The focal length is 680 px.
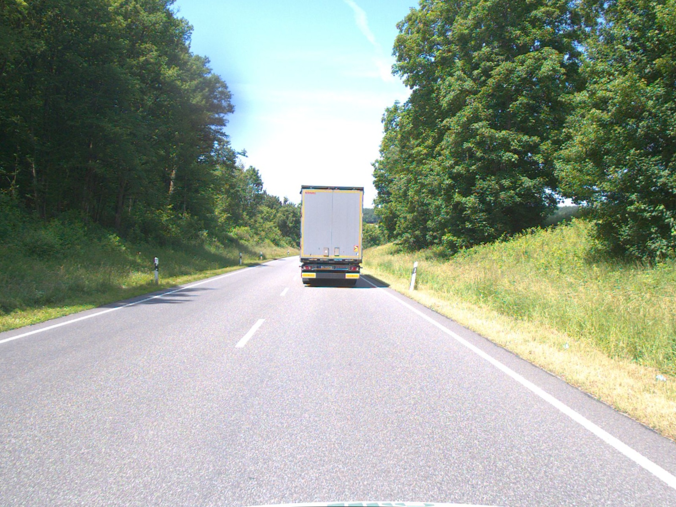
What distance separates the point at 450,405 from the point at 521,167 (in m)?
32.0

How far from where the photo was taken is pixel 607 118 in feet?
59.6

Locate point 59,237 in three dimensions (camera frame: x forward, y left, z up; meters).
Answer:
(31.25, 12.71, 0.69)

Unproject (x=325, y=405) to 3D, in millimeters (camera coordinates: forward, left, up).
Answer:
(6822, 121, -1448)

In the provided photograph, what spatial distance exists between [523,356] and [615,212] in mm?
10761

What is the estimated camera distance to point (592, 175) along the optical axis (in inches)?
799

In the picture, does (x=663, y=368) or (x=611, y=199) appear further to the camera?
(x=611, y=199)

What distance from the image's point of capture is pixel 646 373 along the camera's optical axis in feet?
29.2

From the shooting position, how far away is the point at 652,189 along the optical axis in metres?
18.9

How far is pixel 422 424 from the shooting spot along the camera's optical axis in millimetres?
6060

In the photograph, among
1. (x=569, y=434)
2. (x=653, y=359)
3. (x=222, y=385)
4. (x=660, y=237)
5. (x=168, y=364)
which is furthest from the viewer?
(x=660, y=237)

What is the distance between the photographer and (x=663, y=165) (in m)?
18.7

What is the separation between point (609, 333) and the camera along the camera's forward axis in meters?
11.5

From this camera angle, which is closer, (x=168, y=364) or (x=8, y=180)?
(x=168, y=364)

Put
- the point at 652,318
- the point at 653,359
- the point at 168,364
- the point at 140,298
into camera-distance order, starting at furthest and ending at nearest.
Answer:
the point at 140,298
the point at 652,318
the point at 653,359
the point at 168,364

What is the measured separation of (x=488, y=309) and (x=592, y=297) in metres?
4.56

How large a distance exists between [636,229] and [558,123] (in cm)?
1904

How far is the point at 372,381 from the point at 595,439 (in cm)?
293

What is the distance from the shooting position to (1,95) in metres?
39.4

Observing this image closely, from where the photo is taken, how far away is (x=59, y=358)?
9505 millimetres

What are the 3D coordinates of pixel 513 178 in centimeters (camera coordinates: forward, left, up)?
(3605, -927, 378)

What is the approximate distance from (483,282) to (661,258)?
17.6ft
